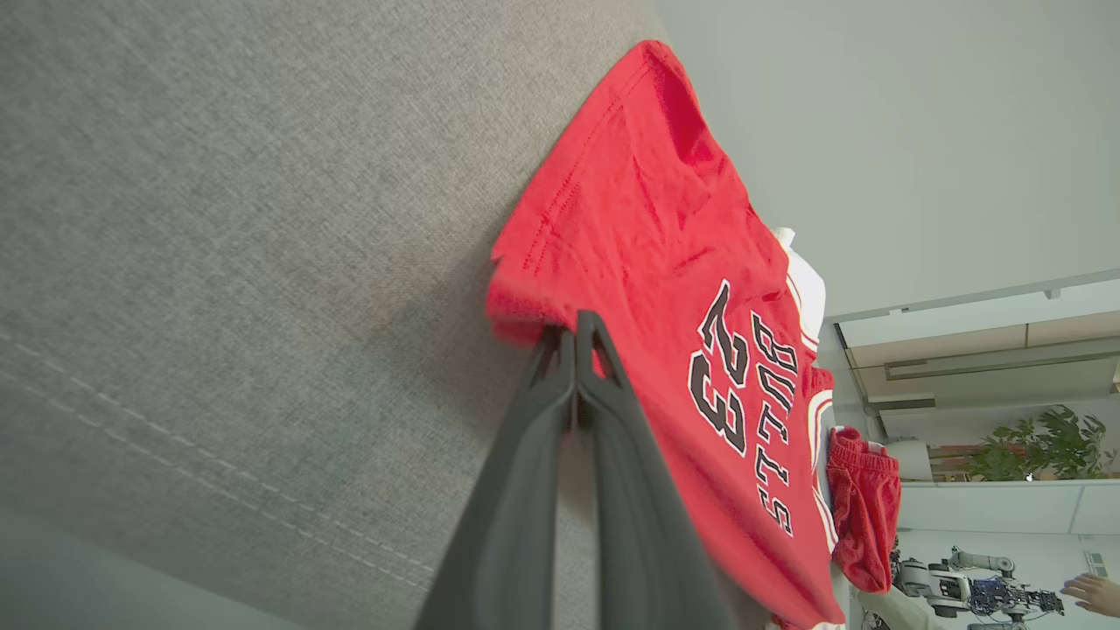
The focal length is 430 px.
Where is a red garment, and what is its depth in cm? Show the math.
Pixel: (864, 484)
Opposite edges: (861, 438), (870, 591)
Span in the image = √((870 - 861)² + (591 - 438)²) = 153 px
Physical span ≈ 16.7 cm
Distance = focal length × physical span / span in the image = 430 × 16.7 / 153 = 46.9 cm
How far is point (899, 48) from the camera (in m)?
0.550
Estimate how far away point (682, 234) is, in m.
0.261
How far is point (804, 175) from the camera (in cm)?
71.0
